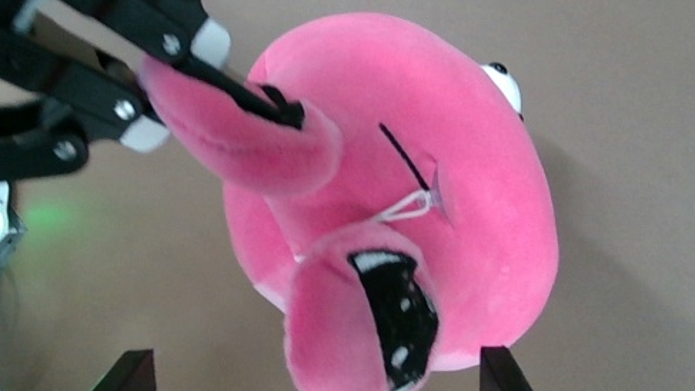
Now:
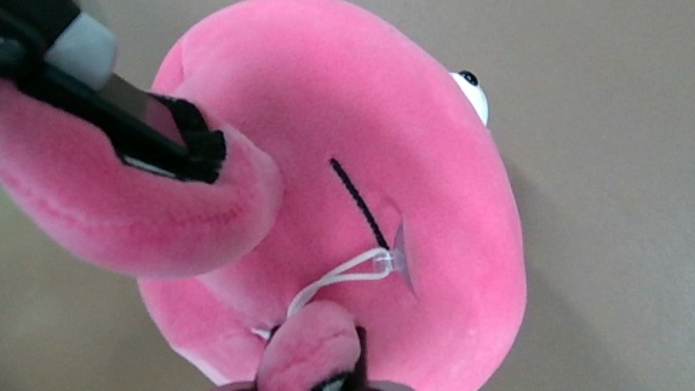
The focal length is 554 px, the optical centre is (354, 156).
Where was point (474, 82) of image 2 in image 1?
[504, 71]
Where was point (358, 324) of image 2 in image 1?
moved
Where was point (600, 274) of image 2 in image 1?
[649, 236]
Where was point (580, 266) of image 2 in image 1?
[628, 230]
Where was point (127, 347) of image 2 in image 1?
[219, 352]
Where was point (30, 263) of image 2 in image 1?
[126, 286]
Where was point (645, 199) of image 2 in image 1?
[683, 160]
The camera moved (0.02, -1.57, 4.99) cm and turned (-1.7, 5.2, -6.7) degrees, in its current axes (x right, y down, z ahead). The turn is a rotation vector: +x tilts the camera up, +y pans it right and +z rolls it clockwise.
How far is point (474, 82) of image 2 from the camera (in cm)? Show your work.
Match in image 1: (504, 71)
Lens distortion: small
Corrected for the turn = (504, 71) rotated by (1.7, -5.2, 6.7) degrees = (461, 71)
Parallax in x = 461 - 474 = -13 px
Pixels from centre = 461 - 354 = 107 px
Depth = (focal length * move right - pixels from centre * move ahead) / parallax = (554 * 0.02 - 107 * 4.99) / (-13) = (11.08 - 533.93) / (-13) = -522.85 / (-13) = 40.2 cm
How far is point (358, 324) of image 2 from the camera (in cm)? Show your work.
Match in image 1: it moved, so can't triangulate
Depth by eye: about 15.7 cm
